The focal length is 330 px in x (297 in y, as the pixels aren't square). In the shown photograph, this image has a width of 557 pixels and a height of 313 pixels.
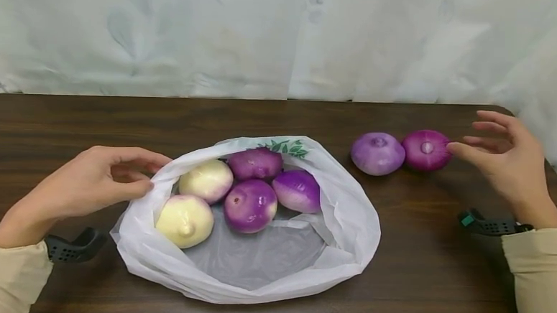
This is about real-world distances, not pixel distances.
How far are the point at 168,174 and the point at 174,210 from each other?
50 mm

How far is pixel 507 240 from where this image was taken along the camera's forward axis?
0.432m

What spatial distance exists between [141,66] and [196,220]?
33.1cm

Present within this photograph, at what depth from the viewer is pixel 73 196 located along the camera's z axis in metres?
0.305

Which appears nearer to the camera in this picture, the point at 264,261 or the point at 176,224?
the point at 176,224

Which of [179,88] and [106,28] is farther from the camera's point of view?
[179,88]

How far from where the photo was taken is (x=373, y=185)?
553mm

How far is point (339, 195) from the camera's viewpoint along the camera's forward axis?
0.425 metres

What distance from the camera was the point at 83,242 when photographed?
1.096 feet

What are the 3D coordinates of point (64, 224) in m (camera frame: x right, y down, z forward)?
(-0.284, 0.100, 0.421)

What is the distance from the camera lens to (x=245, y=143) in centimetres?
43.6

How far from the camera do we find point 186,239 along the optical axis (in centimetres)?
39.5

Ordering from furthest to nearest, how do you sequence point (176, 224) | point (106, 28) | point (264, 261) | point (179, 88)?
1. point (179, 88)
2. point (106, 28)
3. point (264, 261)
4. point (176, 224)

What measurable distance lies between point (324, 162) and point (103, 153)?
0.882 feet

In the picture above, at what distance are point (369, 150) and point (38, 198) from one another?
0.430 meters

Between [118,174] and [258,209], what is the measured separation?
0.178 metres

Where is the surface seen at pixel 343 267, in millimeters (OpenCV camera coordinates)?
(71, 136, 372)

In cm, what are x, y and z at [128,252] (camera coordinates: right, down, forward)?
(-16.5, 11.7, 35.3)

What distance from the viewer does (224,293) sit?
1.125 feet

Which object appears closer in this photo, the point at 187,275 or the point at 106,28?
the point at 187,275

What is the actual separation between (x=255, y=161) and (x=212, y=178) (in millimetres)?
64

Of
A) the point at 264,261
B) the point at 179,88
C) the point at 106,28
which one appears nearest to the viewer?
the point at 264,261

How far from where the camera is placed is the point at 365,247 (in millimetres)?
389
